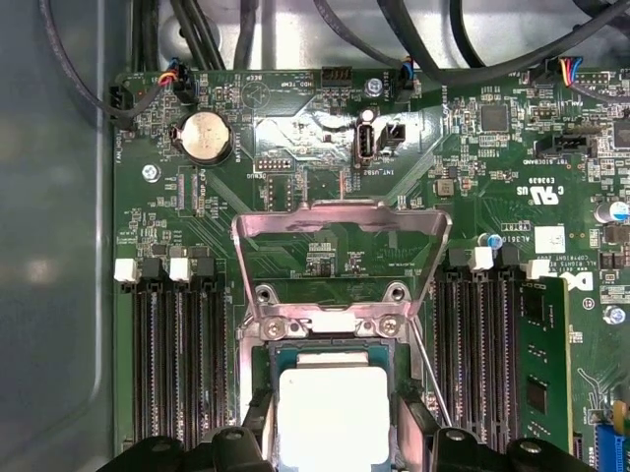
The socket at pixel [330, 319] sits 15 centimeters from the camera.
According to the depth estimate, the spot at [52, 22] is 12 centimeters from the camera.
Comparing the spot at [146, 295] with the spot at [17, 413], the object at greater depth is the spot at [146, 295].
